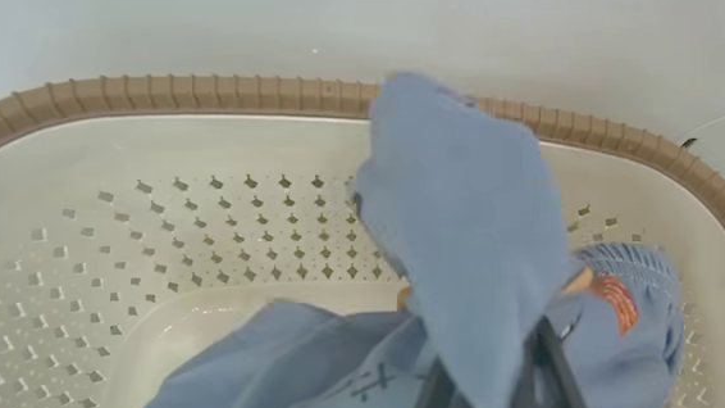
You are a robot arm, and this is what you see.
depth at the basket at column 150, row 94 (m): 0.221
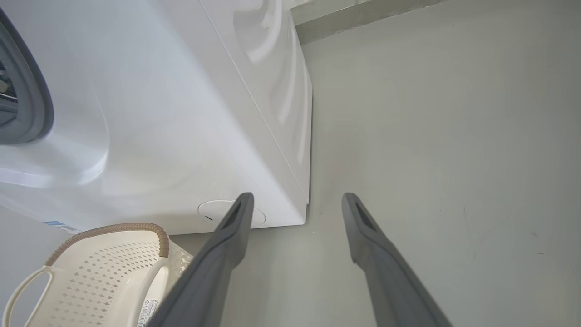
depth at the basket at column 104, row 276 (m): 0.408
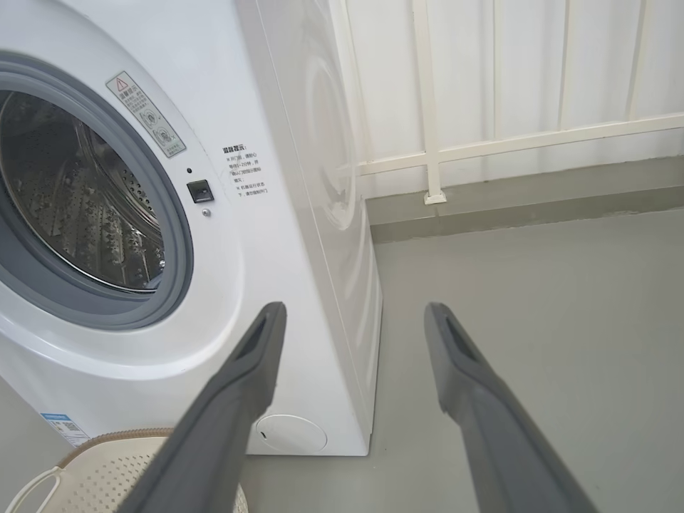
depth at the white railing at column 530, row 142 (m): 0.964
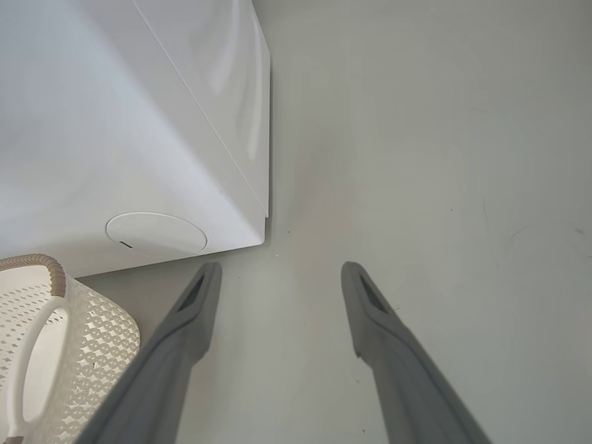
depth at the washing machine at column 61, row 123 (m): 0.174
